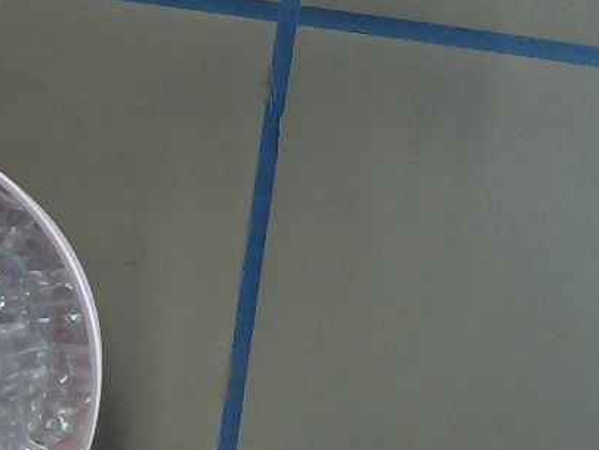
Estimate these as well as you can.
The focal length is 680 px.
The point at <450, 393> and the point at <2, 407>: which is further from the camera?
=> Of the point at <450, 393> and the point at <2, 407>, the one farther from the camera is the point at <450, 393>.
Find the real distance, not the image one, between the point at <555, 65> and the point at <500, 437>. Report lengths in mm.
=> Taking depth into account, the point at <555, 65> and the point at <500, 437> are 198 mm apart.
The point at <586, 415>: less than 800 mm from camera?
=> Yep.
